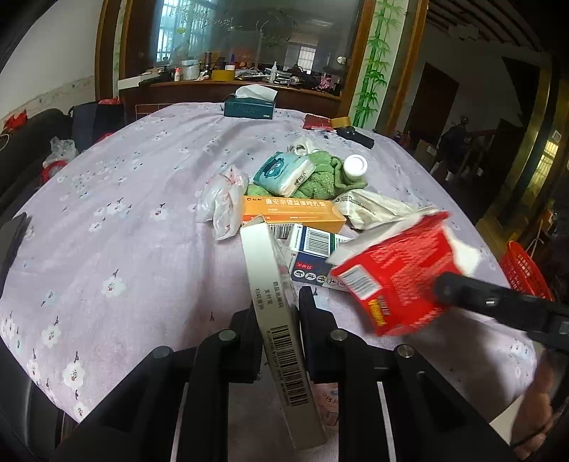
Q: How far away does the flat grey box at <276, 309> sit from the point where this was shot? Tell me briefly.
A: 8.7 centimetres from the camera.
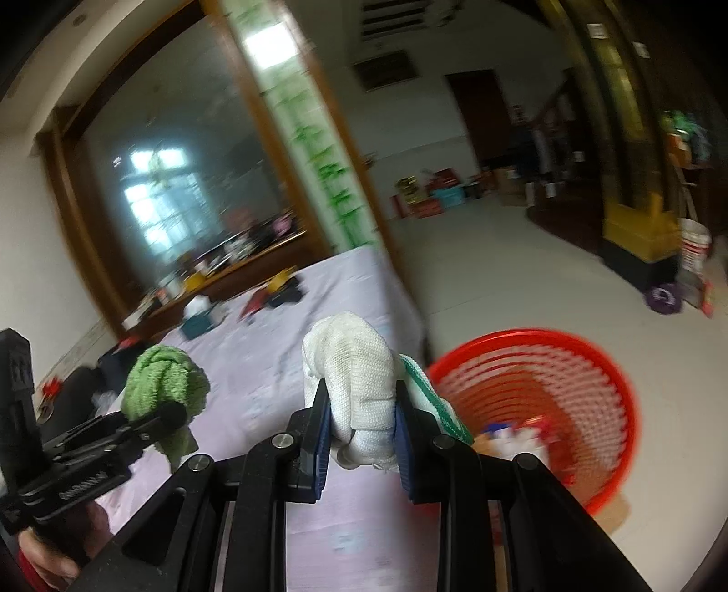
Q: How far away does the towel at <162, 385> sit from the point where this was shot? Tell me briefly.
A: 14.8 centimetres from the camera.
